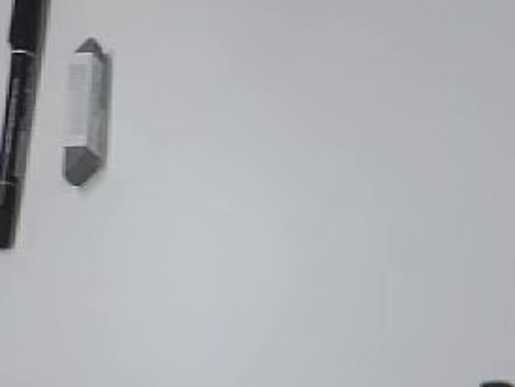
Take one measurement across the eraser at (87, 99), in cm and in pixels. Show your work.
Actual size: about 6.3 cm
Opposite edges: (83, 183), (91, 39)
Size in the image = sqrt((91 - 83)^2 + (183 - 39)^2) = 144 px
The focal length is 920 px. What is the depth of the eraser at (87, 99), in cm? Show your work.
Depth = focal length * actual size / size in the image = 920 * 6.3 / 144 = 40.2 cm
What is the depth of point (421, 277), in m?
0.37
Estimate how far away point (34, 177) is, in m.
0.40
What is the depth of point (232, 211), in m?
0.39
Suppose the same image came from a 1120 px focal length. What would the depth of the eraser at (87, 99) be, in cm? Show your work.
Depth = focal length * actual size / size in the image = 1120 * 6.3 / 144 = 49.0 cm
